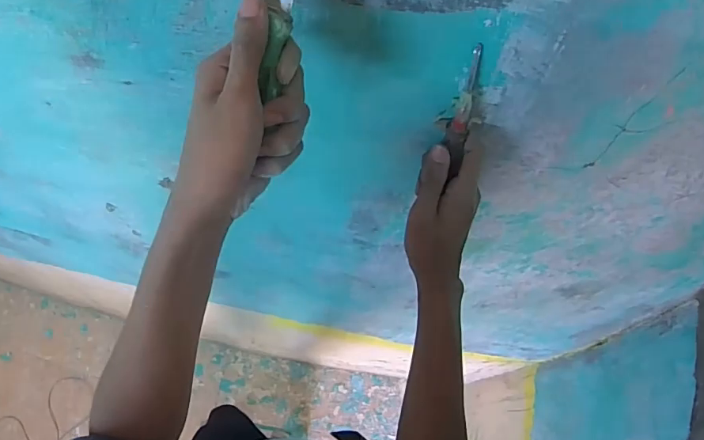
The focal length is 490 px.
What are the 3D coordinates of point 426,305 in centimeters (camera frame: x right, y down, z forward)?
(7.7, 8.4, 47.8)

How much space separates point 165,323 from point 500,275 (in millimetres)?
624

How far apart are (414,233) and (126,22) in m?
0.319

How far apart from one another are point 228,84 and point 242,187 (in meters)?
0.066

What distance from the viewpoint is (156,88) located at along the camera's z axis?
1.448 ft

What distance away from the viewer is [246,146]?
282mm

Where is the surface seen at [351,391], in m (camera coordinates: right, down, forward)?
(0.031, 0.741, 2.052)

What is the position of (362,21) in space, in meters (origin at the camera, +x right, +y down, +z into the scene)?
(0.014, -0.145, 0.342)

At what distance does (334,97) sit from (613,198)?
0.353m

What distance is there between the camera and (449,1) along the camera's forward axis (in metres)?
0.314

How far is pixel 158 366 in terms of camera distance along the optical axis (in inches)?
12.86

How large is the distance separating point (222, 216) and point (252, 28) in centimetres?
12.1

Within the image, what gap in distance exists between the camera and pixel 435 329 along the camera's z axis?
18.68 inches

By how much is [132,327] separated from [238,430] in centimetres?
69.4

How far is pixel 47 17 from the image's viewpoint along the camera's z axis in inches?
13.51

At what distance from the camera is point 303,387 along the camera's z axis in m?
2.023

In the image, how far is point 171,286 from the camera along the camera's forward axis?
30.9 centimetres

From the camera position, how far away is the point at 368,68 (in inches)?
15.54
